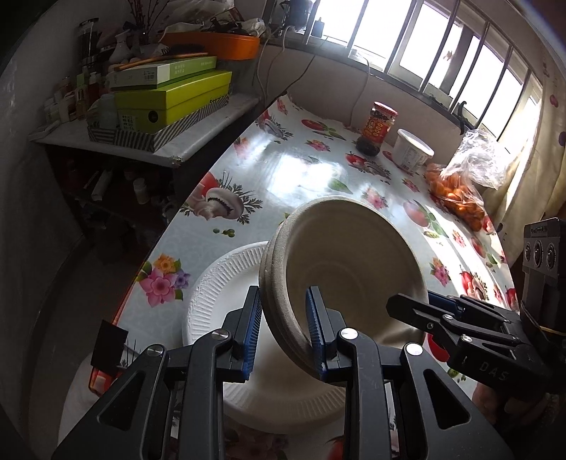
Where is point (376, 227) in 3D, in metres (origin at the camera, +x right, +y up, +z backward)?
(0.078, 0.009, -0.167)

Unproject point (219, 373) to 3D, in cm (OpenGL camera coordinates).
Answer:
(-2.2, -4.9, -6.6)

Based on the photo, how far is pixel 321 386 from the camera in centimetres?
14.0

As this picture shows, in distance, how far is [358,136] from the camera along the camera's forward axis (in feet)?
1.900

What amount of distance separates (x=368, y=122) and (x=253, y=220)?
0.402m

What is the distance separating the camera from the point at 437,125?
0.552 meters

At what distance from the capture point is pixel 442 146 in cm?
59.3

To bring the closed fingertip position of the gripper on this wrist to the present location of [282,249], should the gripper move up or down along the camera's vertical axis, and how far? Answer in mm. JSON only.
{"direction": "up", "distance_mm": 29}

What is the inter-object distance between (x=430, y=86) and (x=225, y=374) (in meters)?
0.920

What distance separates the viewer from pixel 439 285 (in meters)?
0.271

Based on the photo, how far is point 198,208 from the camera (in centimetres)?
25.3

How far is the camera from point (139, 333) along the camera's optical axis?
15.3 cm

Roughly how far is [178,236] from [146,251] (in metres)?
0.736

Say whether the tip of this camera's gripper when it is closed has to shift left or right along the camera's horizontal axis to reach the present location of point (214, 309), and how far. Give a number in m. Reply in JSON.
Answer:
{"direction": "left", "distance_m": 0.056}

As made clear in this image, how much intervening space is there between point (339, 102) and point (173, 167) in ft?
1.861

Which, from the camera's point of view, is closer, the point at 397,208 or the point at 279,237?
the point at 279,237

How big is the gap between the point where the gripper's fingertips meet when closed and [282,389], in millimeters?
80

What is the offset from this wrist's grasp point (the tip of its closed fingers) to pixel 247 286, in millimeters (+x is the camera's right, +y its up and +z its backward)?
(-31, -10, -68)

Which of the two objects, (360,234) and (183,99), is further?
(183,99)

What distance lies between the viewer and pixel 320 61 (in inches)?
20.25

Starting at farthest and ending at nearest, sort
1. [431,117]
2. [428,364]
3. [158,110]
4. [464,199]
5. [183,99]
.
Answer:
1. [431,117]
2. [464,199]
3. [183,99]
4. [158,110]
5. [428,364]

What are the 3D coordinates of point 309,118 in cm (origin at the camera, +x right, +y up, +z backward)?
(8.1, 35.1, -56.5)

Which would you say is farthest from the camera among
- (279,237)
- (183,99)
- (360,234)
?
(183,99)

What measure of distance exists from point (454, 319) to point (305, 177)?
30.4 centimetres

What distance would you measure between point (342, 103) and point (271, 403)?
0.767m

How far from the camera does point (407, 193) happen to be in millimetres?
423

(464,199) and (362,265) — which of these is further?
(464,199)
